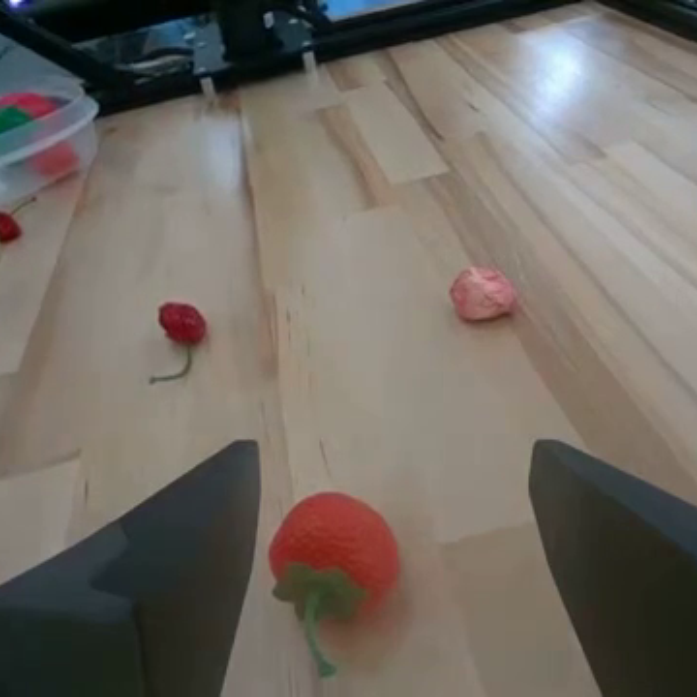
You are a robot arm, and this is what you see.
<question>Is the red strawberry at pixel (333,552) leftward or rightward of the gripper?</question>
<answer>left</answer>
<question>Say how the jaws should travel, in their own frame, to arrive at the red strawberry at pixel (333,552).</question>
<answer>left: 1.3 centimeters, then down: 6.5 centimeters, then forward: 5.8 centimeters</answer>
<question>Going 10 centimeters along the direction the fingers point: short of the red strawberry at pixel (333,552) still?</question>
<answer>no</answer>
